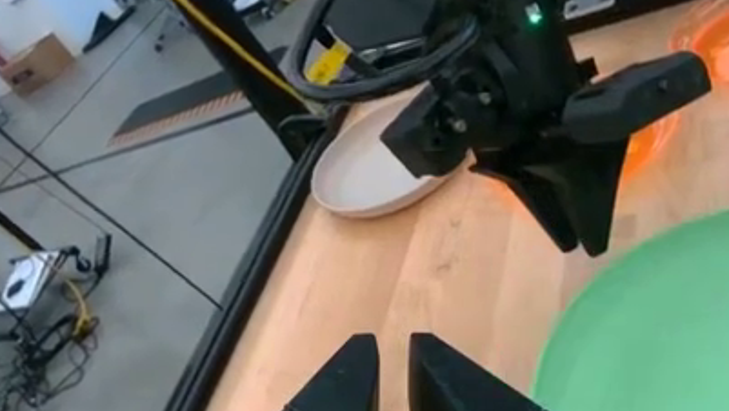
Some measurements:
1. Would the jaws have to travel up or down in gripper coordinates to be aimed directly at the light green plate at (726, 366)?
down
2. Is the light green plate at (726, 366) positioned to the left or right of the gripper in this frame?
right
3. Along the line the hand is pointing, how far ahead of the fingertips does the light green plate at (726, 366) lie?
7.5 in
